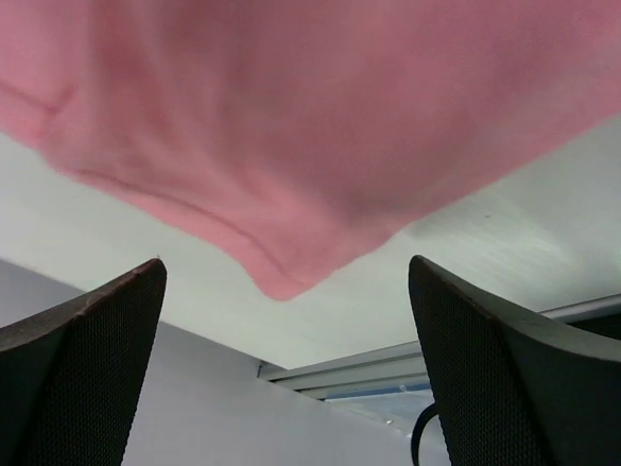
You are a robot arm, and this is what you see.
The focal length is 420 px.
* **distance, fingertips to the pink cloth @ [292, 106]:** 2.3 in
